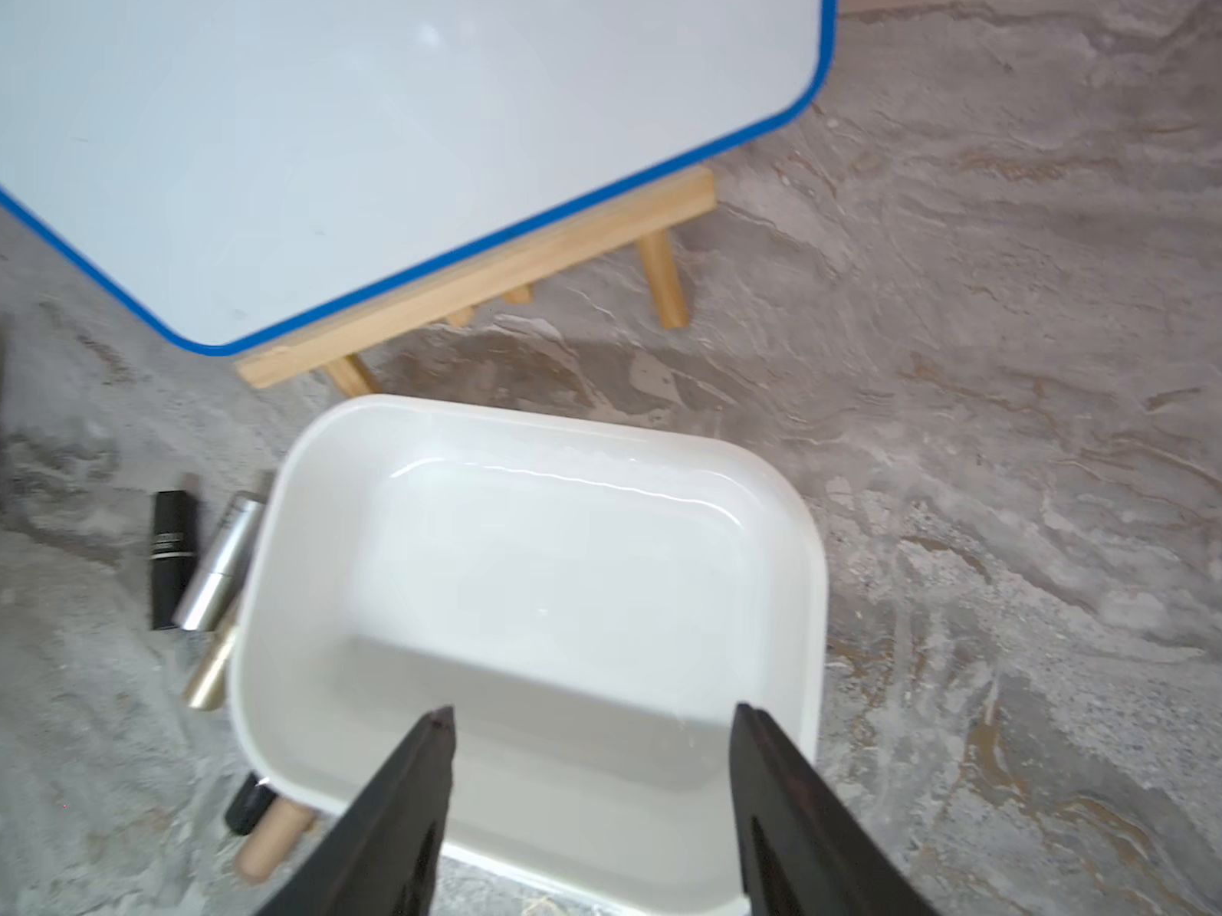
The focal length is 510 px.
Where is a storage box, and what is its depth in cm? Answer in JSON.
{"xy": [530, 425], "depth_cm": 22.5}
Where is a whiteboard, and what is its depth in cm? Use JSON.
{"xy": [289, 155], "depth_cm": 18.8}
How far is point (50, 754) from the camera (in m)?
0.315
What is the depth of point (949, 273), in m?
0.266
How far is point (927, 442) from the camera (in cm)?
25.2
